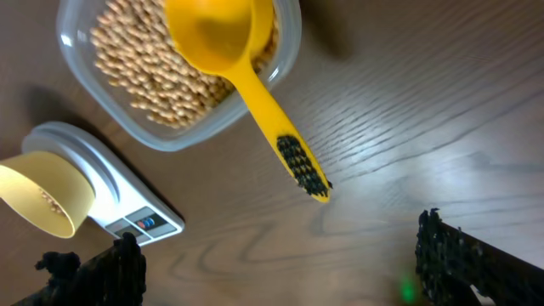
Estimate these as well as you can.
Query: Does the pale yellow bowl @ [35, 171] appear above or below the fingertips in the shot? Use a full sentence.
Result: In the shot, the pale yellow bowl @ [35, 171] is above the fingertips.
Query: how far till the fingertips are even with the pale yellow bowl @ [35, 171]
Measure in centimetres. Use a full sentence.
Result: Counting only the direction the gripper points, the pale yellow bowl @ [35, 171] is ahead of the jaw tips by 18.7 cm.
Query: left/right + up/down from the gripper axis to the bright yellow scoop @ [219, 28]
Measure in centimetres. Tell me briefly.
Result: You'd move 3.1 cm left and 7.0 cm up.
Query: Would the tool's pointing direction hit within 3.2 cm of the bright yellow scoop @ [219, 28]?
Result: no
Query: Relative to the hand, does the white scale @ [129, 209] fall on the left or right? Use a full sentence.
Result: With the gripper as reference, the white scale @ [129, 209] sits to the left.
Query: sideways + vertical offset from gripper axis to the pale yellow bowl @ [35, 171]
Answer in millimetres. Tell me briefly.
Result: Move the gripper 255 mm left and 71 mm down.
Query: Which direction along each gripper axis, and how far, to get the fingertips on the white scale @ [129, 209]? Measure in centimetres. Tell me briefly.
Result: It's 19.6 cm left, 16.1 cm down and 24.1 cm forward.
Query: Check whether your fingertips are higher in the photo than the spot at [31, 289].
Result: Yes.
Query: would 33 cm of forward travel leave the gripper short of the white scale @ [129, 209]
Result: no
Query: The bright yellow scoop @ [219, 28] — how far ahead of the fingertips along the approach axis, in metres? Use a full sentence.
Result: The axial distance from the jaws to the bright yellow scoop @ [219, 28] is 0.113 m.
